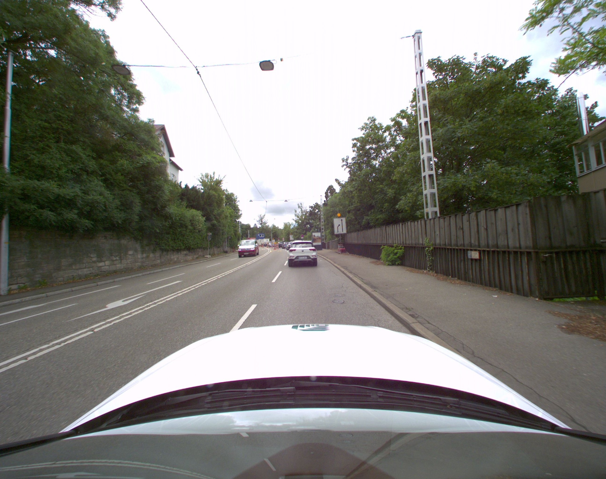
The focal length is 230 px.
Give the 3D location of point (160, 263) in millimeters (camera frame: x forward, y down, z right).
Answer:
(18057, 1967, -11727)

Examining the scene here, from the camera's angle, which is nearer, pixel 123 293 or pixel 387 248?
pixel 123 293

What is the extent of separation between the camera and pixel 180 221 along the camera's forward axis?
19.9 metres

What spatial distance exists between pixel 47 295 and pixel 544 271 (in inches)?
591

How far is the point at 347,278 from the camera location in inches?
352

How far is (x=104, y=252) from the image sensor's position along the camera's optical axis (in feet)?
42.6

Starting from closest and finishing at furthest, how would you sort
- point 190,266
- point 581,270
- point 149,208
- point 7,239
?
point 581,270
point 7,239
point 149,208
point 190,266

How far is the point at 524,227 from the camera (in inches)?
183

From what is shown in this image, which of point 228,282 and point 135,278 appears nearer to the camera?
point 228,282

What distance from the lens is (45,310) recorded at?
5957 millimetres

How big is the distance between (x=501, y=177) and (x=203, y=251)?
1093 inches

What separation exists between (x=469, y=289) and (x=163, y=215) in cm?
1918

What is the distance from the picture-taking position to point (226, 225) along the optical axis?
3556cm

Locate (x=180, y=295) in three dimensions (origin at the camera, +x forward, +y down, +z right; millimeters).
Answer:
(6664, 1675, -3726)

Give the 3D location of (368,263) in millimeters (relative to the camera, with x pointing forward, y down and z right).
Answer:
(11890, 1320, 3220)

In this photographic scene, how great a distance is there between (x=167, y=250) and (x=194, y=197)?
31.6ft

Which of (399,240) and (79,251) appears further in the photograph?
(79,251)

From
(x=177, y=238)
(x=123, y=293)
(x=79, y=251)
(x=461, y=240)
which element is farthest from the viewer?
(x=177, y=238)

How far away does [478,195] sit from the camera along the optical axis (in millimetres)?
8345

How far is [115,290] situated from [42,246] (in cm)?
485

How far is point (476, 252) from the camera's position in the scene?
19.4ft

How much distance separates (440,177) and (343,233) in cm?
1256

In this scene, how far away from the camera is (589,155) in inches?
359
